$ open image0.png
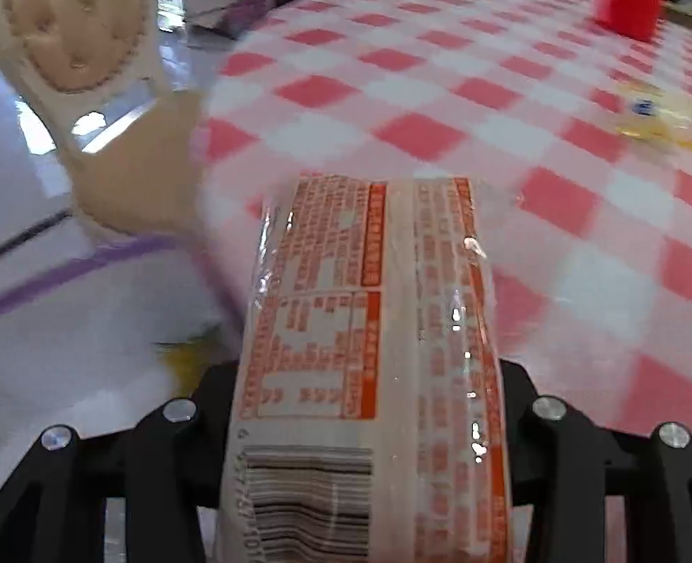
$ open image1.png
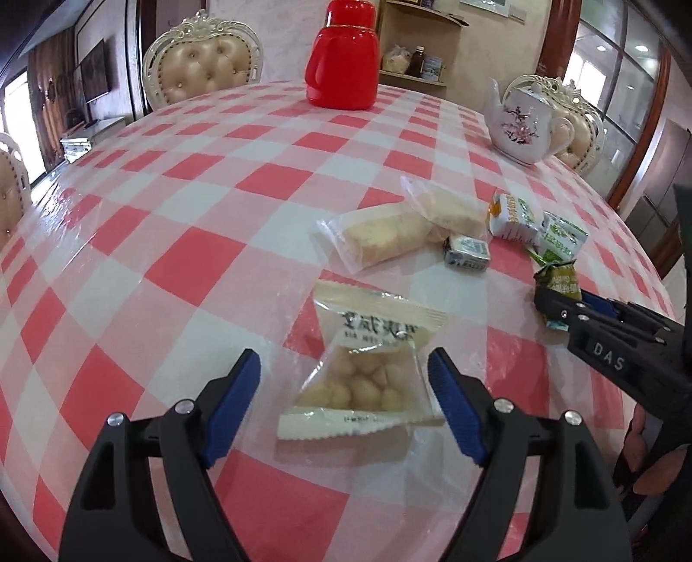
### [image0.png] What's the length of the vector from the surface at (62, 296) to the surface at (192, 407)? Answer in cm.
23.6

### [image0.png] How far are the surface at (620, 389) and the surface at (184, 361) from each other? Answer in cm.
27.4

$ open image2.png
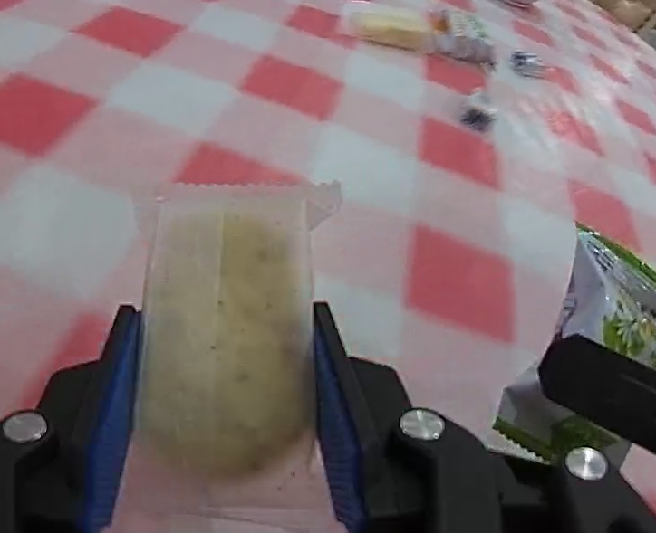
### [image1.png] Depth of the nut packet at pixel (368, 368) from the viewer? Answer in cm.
11.0

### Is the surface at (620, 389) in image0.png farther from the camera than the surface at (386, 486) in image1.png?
Yes

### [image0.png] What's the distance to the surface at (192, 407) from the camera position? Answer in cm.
7.8

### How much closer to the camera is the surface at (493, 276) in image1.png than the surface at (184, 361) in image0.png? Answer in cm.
11.6

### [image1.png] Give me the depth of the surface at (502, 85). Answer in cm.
84.8

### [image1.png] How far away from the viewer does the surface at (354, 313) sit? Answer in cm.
11.5

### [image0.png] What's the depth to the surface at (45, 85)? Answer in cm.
66.3

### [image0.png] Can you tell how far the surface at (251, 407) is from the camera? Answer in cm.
7.5

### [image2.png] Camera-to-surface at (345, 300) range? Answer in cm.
22.4

